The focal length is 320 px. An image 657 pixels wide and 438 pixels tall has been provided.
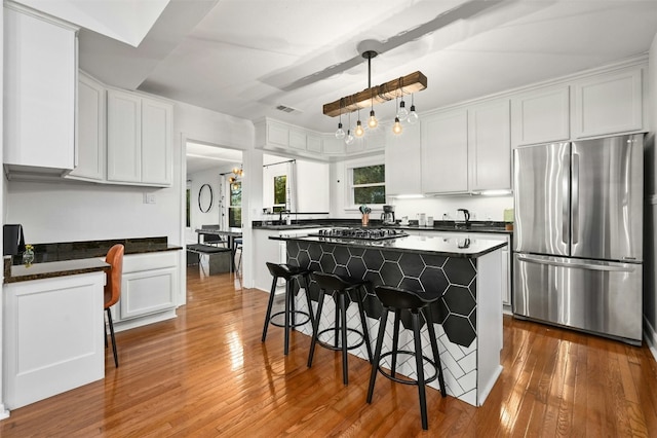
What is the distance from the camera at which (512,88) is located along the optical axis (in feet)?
12.2

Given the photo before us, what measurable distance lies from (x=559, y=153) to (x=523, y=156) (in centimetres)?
33

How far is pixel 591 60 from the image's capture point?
306 centimetres

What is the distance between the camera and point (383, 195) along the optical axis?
18.4ft

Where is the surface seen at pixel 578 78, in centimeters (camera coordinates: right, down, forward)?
(262, -147, 335)

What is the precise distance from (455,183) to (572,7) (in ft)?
7.41

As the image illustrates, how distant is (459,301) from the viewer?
6.72 ft

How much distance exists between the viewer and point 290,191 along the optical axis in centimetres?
673

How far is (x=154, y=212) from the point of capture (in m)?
3.94

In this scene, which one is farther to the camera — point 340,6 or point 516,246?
point 516,246

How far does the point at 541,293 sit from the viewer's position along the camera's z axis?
3283mm

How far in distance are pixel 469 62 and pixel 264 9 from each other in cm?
198

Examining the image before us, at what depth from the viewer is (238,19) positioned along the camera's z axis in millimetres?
2375

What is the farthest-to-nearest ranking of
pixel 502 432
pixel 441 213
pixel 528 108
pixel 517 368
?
pixel 441 213
pixel 528 108
pixel 517 368
pixel 502 432

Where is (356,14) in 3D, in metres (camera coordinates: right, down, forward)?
(0.20, -1.47, 2.31)

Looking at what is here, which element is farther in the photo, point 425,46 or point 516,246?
point 516,246

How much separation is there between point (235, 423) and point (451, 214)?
388cm

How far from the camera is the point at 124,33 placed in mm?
2355

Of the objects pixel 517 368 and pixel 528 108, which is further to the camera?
pixel 528 108

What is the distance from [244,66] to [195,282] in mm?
3694

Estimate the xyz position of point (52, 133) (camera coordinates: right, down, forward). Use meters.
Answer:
(-1.86, -0.58, 2.16)

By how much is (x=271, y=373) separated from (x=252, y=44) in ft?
8.73

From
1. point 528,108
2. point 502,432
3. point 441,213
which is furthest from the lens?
point 441,213
